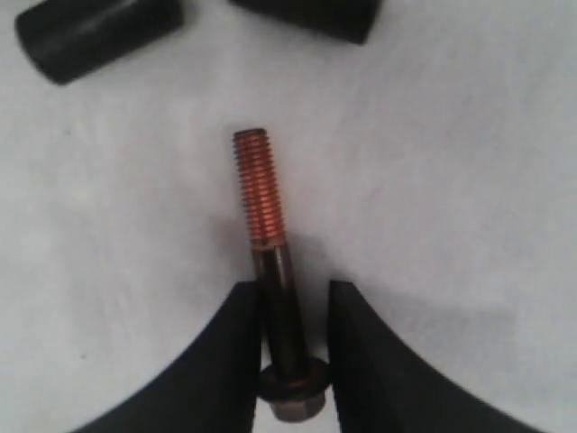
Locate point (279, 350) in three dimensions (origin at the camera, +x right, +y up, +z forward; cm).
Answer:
(-0.2, -3.8, 11.0)

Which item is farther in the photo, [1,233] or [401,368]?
[1,233]

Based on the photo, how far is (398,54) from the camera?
111mm

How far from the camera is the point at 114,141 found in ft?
0.382

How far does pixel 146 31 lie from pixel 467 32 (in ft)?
0.250

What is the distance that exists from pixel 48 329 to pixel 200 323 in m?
0.043

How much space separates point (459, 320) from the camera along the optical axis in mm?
119

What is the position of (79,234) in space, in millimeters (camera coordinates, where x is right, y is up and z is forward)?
(-56, -10, 121)

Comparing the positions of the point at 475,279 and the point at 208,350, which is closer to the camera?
the point at 208,350

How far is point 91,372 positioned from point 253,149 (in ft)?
0.259

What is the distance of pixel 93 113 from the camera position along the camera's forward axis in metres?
0.116

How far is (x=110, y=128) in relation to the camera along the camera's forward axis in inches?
4.57

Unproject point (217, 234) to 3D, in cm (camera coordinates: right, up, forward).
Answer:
(-1.9, -1.0, 11.9)

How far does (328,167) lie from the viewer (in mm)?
115

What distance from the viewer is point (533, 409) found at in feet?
0.399

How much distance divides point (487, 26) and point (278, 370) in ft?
0.323

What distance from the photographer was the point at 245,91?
0.113 m

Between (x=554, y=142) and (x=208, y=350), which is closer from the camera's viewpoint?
(x=208, y=350)

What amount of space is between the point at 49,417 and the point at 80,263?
47mm

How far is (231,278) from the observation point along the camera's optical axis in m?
0.121

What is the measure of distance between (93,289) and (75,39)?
6.5cm
